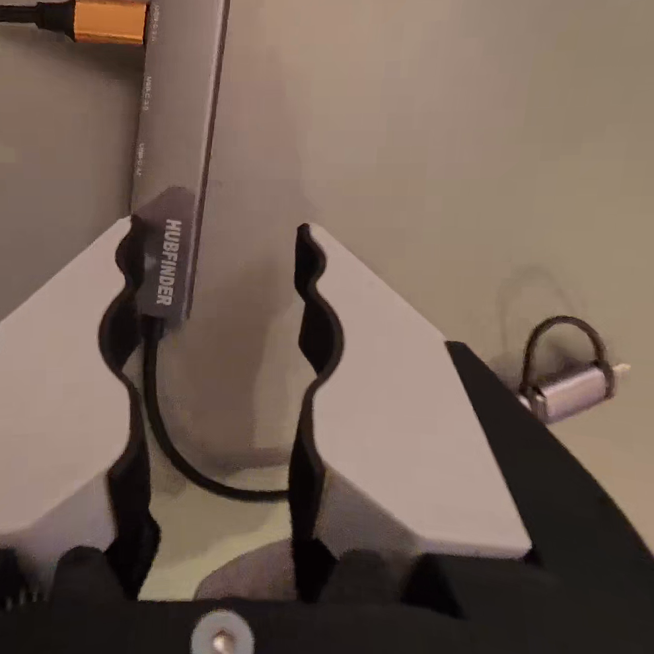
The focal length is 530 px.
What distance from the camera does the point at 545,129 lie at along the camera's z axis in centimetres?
18.8

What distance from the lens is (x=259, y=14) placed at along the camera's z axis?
0.155 meters

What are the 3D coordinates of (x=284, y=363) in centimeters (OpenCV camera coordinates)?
(-1.5, 1.1, 17.4)

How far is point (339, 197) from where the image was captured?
0.563 feet

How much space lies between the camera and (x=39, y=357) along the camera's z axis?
8.1 cm

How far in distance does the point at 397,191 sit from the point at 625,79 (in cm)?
8.6

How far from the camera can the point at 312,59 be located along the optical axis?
162mm

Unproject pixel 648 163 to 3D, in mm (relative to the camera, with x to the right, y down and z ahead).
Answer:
(104, -56, 200)

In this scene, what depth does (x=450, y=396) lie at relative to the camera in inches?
3.48

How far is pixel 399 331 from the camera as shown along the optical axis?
0.100 m

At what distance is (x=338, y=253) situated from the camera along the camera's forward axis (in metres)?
0.119

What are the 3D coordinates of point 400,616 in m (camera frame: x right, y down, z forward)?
(0.006, 0.028, 0.057)

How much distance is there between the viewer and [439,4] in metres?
0.171
